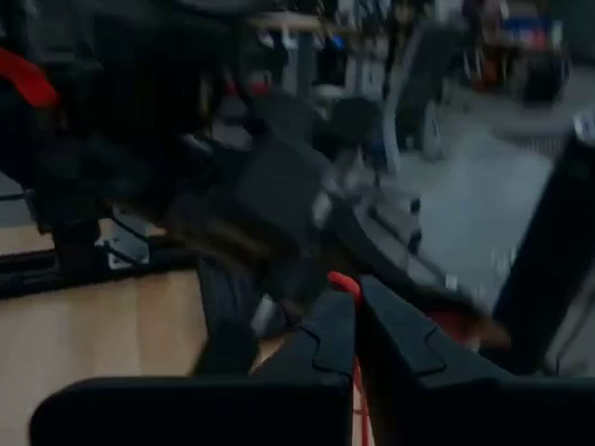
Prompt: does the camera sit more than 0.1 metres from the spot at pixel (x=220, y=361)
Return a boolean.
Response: true

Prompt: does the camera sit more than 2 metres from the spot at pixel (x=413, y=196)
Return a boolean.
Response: true

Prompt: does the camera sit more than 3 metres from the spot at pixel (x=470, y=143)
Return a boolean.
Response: true

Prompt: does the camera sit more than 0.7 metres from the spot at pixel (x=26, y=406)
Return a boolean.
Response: false

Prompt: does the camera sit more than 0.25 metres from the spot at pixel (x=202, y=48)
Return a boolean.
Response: false

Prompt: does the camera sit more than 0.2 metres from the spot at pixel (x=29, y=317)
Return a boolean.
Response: true

